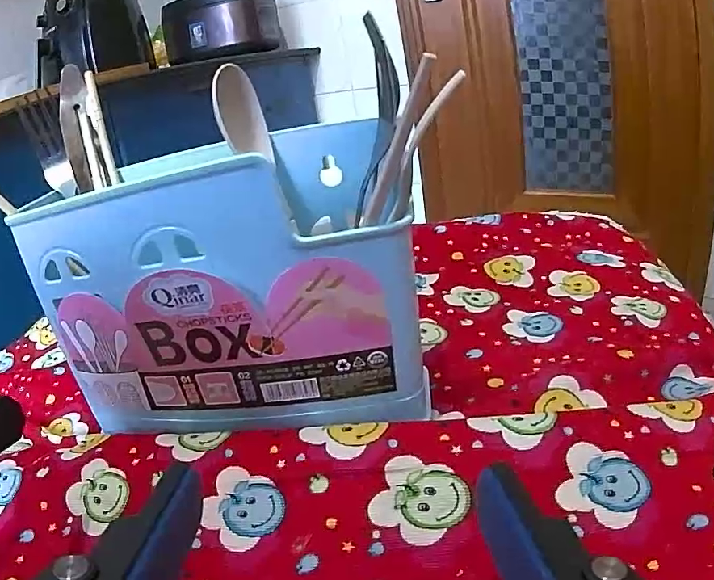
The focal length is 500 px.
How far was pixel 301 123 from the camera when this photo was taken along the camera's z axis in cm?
134.8

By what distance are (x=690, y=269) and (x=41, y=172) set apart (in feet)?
5.105

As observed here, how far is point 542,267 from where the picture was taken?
354 millimetres

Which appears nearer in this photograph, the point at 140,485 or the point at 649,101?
the point at 140,485

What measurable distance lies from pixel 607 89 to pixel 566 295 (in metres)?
1.080

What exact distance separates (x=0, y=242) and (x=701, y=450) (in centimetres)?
77.7

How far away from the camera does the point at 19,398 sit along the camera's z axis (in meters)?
0.306

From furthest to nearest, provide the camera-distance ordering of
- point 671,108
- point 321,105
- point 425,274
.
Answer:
1. point 321,105
2. point 671,108
3. point 425,274

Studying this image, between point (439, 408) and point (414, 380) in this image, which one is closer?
point (414, 380)

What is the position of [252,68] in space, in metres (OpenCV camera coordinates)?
(-0.248, -0.548, 1.109)

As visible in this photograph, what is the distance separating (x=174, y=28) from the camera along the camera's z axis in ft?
3.680

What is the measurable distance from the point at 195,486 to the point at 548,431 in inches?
5.80

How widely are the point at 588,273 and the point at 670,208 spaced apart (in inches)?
43.55

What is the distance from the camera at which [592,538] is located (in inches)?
5.80

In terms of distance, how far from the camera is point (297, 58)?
129.3 cm

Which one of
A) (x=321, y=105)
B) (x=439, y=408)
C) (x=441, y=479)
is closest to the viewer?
(x=441, y=479)

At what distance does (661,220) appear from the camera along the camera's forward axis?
1190 mm

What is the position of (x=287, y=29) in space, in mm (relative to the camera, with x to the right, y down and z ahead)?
(-199, -797, 1348)

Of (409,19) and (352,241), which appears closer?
(352,241)

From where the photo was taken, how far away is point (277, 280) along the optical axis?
195mm

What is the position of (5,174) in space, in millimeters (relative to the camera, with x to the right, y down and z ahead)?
(-494, -180, 563)

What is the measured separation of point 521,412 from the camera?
0.743 ft
